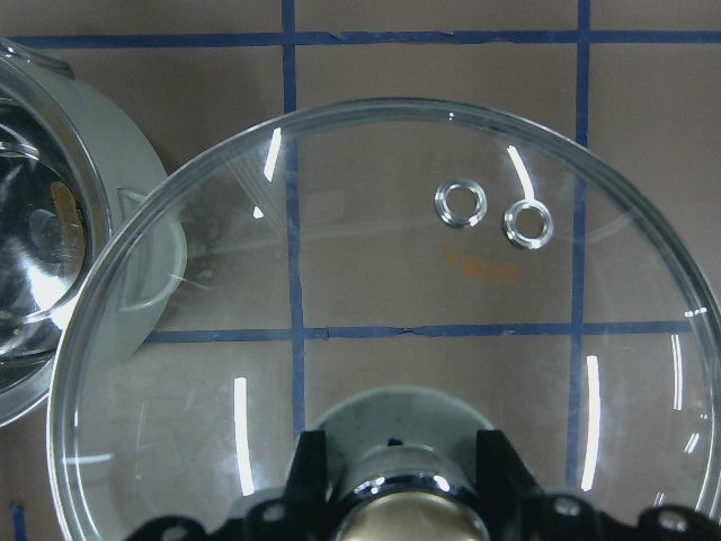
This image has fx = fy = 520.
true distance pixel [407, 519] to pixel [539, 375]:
13.6 inches.
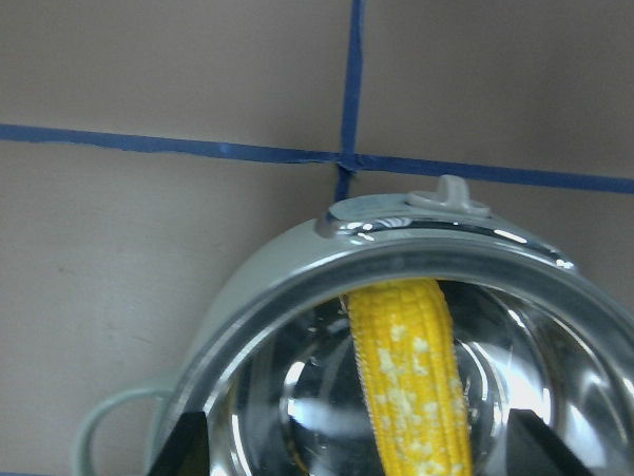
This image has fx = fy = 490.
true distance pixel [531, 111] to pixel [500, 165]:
1.5 inches.
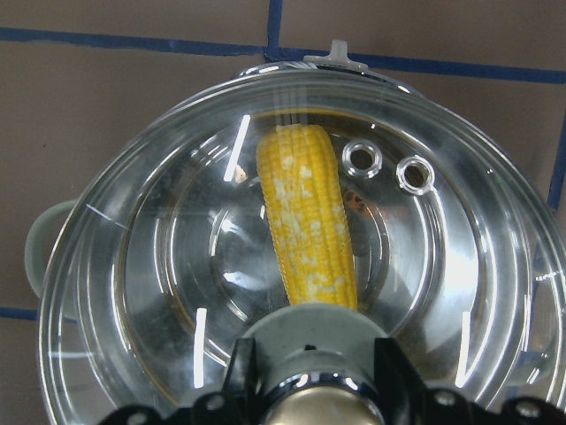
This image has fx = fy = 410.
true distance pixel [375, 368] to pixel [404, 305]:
5.7 inches.
